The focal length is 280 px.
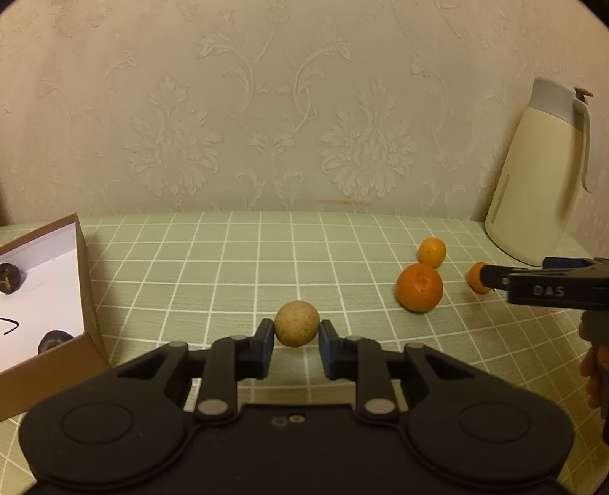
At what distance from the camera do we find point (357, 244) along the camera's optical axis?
31.8cm

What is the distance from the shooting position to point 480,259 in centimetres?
31.5

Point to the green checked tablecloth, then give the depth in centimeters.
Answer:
(228, 267), 27.2 centimeters

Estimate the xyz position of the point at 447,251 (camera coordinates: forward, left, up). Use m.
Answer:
(0.322, -0.187, 0.009)

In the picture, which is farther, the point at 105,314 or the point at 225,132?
the point at 225,132

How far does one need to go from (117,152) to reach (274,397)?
1.190 ft

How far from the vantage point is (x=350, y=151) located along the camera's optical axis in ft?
1.159

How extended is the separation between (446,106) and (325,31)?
0.194 m

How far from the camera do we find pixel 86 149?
298mm

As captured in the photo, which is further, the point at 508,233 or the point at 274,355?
the point at 508,233

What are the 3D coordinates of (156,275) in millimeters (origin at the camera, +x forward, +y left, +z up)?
(253, 140, -16)

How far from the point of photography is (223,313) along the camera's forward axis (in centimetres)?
22.5

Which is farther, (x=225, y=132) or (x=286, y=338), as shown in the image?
(x=225, y=132)

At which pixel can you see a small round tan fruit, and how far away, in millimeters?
(297, 322), 145 millimeters

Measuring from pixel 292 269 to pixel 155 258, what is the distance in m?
0.147

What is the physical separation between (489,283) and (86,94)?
0.509 metres

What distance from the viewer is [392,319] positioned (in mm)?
230

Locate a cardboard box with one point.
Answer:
[82, 274]

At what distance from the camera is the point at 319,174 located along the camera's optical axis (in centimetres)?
37.0

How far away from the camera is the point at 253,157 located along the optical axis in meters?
0.346
